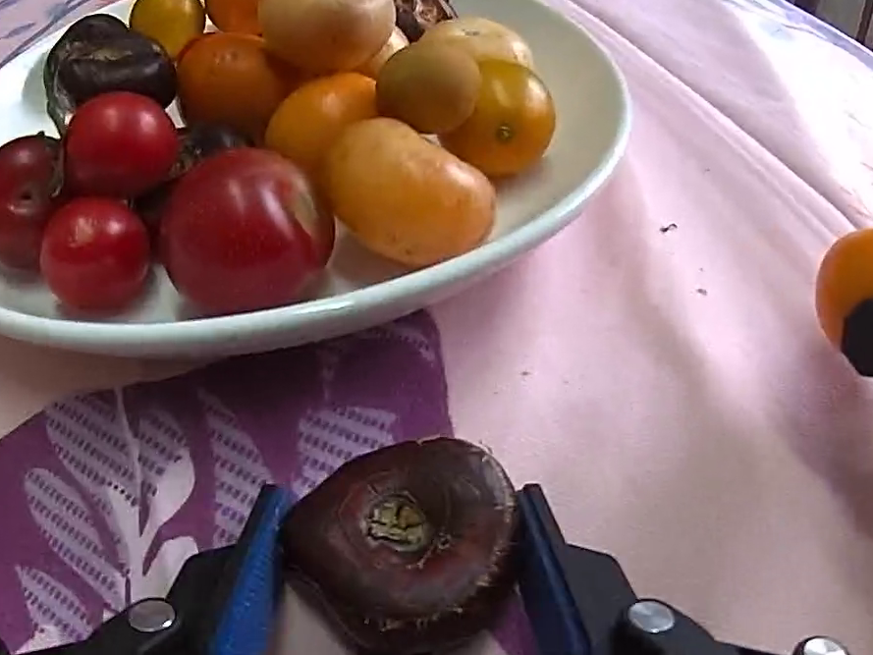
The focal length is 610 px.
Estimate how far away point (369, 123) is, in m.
0.14
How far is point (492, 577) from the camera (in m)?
0.10
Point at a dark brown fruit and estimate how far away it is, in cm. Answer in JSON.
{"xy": [402, 563], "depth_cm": 10.2}
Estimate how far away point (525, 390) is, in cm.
14.7
